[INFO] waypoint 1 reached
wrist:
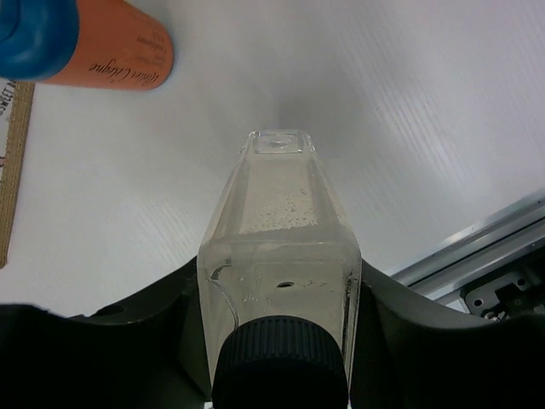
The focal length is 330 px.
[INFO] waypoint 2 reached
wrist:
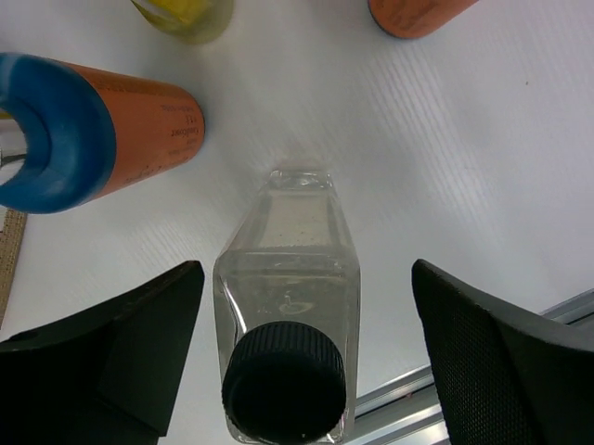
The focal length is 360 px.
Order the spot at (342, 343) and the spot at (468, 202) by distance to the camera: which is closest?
the spot at (342, 343)
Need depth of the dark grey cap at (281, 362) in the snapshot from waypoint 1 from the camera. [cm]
roughly 7.6 cm
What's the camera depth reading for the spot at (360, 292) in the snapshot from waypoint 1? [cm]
roughly 9.2 cm
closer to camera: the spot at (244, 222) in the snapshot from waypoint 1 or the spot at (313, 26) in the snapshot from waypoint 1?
the spot at (244, 222) in the snapshot from waypoint 1
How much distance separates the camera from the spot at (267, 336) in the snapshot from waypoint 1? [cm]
roughly 8.0 cm
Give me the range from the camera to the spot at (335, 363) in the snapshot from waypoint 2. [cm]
roughly 9.7 cm
